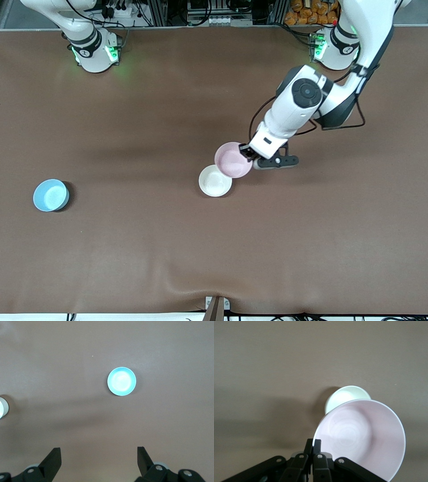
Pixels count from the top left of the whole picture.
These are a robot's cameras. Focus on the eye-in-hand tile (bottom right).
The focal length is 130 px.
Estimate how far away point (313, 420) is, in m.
0.325
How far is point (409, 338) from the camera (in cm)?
36.7
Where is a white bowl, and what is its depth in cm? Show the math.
Position in the image: (346, 396)
Edge pixels: (325, 403), (364, 390)
Span in the image = √((364 - 325)² + (403 - 390)²) = 41 px
Physical span ≈ 9.7 cm
Depth = focal length × physical span / span in the image = 130 × 9.7 / 41 = 30.8 cm
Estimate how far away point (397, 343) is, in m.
0.359
